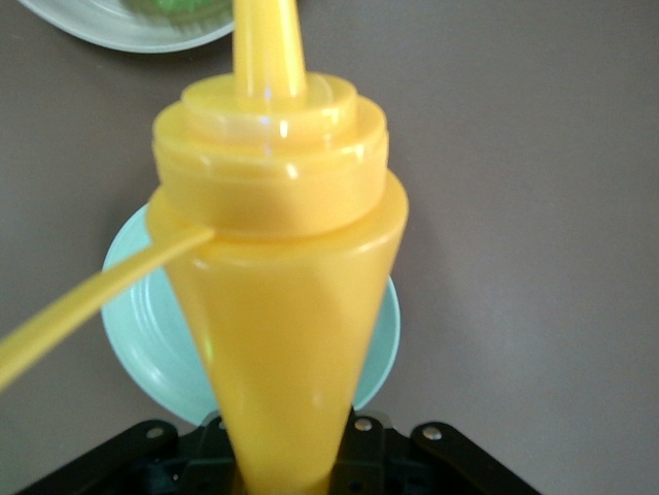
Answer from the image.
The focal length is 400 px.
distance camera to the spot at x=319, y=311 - 0.08 metres
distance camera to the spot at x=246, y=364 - 0.07 metres
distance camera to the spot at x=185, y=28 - 0.20 metres
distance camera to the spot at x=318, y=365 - 0.08 metres
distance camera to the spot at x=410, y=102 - 0.23 metres
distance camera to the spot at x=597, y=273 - 0.26 metres
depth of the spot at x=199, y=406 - 0.30 metres
